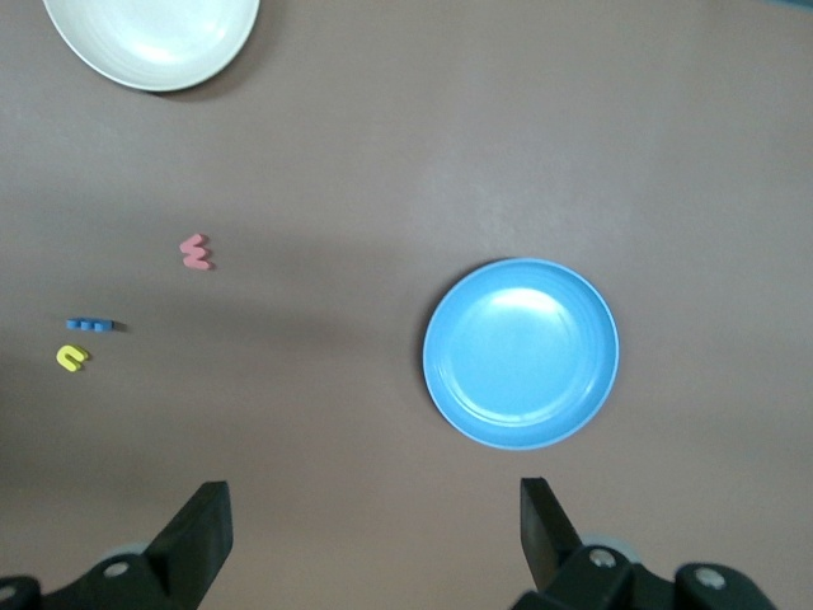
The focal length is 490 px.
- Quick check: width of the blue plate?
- ~197 millimeters.
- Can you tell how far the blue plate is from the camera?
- ~510 millimeters.
